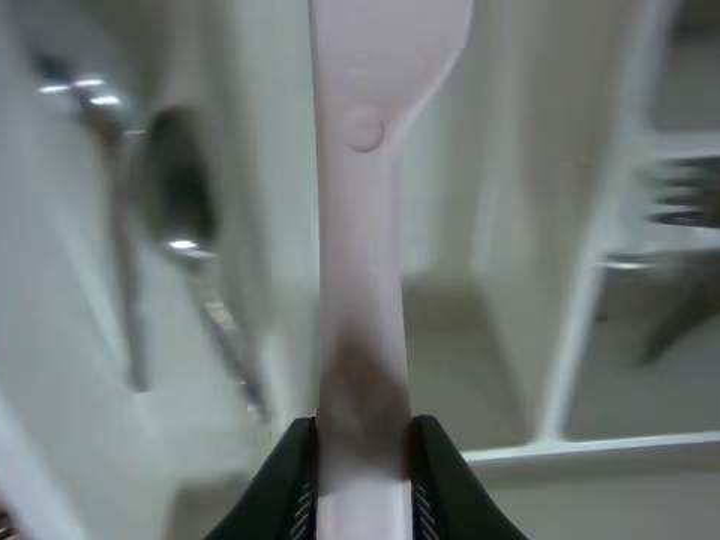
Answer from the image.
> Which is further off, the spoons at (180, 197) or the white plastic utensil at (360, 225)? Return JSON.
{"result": "spoons"}
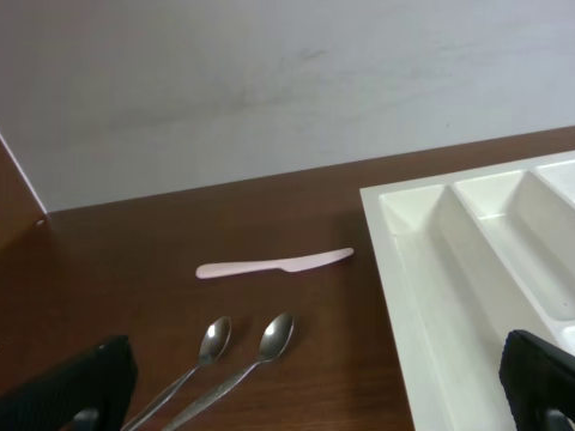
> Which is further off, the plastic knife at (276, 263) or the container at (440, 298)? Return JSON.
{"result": "plastic knife"}
